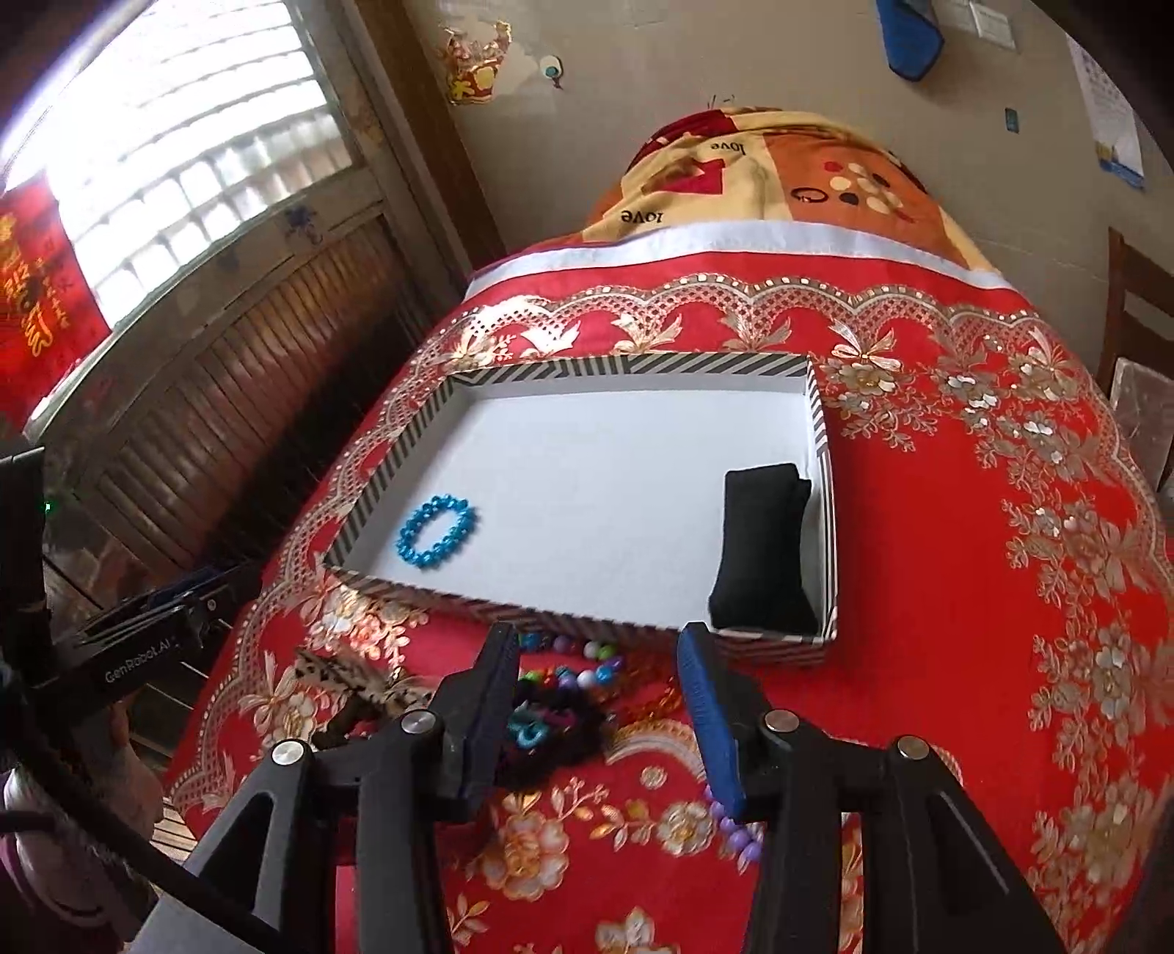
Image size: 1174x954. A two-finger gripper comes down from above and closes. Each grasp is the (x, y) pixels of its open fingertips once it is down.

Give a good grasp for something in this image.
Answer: [[392, 572], [480, 495]]

